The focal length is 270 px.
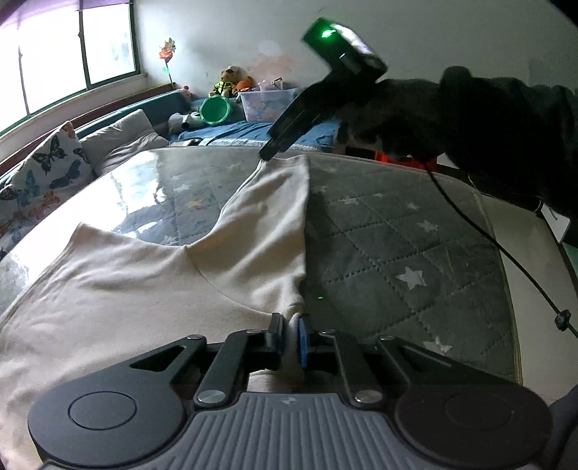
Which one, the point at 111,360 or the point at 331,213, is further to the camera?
the point at 331,213

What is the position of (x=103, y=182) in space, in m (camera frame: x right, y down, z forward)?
(-0.382, -0.148, 0.437)

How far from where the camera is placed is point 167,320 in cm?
17.7

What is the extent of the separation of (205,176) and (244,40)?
6.699ft

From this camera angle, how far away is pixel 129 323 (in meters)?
0.176

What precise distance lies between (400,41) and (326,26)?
1751 mm

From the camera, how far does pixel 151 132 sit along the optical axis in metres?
1.671

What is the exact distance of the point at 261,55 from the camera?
66.35 inches

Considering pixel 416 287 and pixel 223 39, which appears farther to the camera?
pixel 223 39

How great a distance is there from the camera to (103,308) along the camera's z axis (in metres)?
0.187

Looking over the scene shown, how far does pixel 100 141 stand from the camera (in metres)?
1.362

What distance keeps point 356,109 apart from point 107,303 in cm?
28.3

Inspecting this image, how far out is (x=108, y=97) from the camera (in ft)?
6.111

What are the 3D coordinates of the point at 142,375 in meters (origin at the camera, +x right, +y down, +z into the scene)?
(-0.042, 0.034, 0.063)

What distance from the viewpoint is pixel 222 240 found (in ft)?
0.765

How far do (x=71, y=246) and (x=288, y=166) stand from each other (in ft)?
1.030

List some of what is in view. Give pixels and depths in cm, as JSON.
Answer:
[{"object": "quilted table cover", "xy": [397, 235], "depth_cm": 25.4}, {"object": "cream garment", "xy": [144, 274], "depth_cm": 21.0}]

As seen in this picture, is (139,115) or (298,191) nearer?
(298,191)
